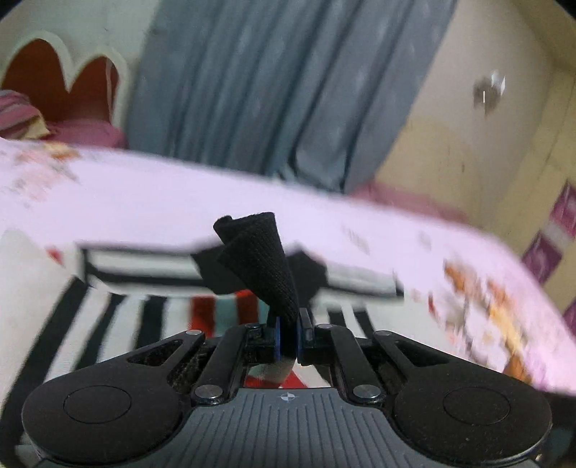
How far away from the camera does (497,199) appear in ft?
7.388

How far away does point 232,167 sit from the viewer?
139.4 cm

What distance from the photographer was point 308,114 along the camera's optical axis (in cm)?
130.9

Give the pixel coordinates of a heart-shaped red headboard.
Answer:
(61,83)

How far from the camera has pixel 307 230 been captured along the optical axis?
36.2 centimetres

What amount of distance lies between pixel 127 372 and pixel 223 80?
4.510 ft

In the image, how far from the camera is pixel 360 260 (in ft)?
1.154

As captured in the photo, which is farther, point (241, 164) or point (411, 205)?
point (411, 205)

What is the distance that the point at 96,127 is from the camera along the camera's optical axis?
3.334 feet

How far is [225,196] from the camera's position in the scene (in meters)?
0.357

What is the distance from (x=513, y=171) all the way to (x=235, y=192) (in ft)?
10.202

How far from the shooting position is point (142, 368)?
64 mm

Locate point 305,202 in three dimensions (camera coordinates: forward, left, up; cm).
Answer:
(43.6, -2.6, 7.5)

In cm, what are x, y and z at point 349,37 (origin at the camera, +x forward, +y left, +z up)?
(105.3, -30.7, 108.2)

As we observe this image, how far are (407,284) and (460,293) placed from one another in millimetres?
137

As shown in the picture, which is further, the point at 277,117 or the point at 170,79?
the point at 277,117

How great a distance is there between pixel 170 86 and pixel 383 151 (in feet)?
4.083

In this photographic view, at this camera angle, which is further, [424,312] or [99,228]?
[424,312]
